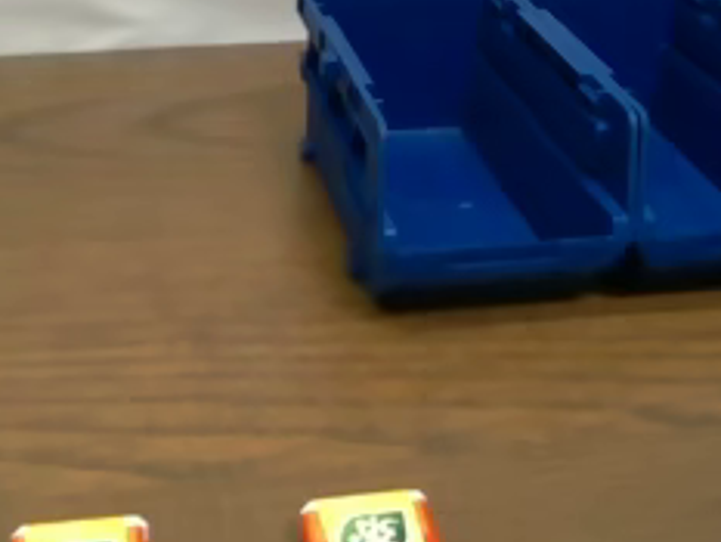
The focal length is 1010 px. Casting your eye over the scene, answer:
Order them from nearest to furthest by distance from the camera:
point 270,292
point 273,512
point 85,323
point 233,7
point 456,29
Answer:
point 273,512 < point 85,323 < point 270,292 < point 456,29 < point 233,7

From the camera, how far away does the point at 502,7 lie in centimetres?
46.6

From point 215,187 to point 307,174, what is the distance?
1.81 inches

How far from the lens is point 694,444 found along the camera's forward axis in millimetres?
360

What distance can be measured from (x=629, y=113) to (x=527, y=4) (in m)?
0.096

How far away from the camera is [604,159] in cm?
40.0

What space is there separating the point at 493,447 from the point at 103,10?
366 millimetres

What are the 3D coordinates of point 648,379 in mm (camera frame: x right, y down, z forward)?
(102, 38, 385)

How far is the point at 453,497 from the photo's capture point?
1.081 ft

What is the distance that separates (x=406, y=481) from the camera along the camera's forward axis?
332 mm

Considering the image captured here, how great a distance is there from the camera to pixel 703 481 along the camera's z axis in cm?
34.7

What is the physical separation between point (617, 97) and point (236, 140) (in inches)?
7.86

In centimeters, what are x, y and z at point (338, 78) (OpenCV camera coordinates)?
(-1.0, -7.7, 40.4)

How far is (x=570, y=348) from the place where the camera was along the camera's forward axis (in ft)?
1.301

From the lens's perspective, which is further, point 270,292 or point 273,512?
point 270,292

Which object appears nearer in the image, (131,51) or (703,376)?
(703,376)

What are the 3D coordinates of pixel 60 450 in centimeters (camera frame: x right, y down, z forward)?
(-10.0, 6.0, 32.7)

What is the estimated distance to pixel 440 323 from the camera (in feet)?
1.318

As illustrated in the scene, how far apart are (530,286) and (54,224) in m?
0.205

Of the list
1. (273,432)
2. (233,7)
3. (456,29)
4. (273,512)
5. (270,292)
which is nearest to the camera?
(273,512)

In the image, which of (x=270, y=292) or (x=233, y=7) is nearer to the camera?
(x=270, y=292)

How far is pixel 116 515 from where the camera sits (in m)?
0.308

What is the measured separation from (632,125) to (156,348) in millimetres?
194
